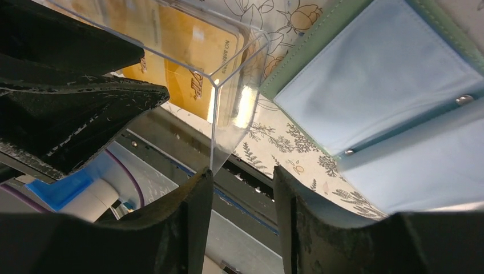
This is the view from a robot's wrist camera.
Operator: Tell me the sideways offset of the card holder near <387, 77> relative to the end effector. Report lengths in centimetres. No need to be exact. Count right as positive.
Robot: 8
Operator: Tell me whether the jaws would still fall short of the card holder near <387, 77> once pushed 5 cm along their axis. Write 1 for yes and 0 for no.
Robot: 0
